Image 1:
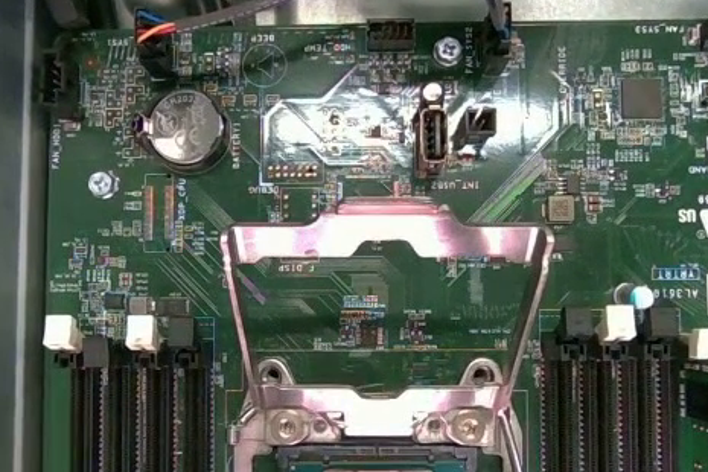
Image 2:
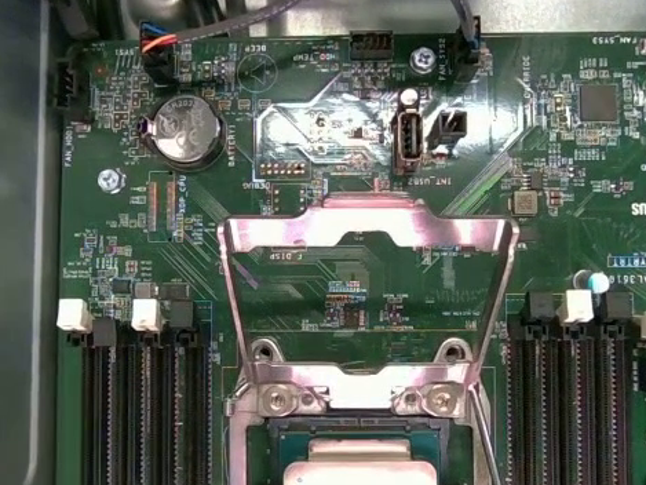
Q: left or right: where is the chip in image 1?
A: right
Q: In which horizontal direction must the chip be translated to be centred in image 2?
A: left
